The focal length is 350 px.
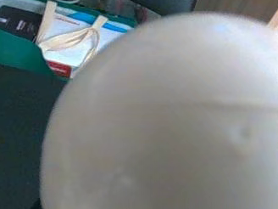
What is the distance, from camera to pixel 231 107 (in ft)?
0.23

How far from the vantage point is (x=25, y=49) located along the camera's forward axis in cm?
76.7

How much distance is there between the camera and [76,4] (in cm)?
94.6

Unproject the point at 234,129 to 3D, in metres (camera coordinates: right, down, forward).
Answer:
(0.019, 0.005, 0.069)

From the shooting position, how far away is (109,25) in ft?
2.93

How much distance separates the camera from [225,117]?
70 mm

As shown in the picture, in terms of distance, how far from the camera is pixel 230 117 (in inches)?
2.75

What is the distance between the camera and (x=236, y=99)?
72 millimetres

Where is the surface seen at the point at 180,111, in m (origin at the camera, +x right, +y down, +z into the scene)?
(0.008, 0.002, 0.070)

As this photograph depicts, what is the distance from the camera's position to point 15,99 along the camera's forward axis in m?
0.46

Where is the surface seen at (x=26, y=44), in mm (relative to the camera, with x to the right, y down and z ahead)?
(-252, -133, 764)

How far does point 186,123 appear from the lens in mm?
69
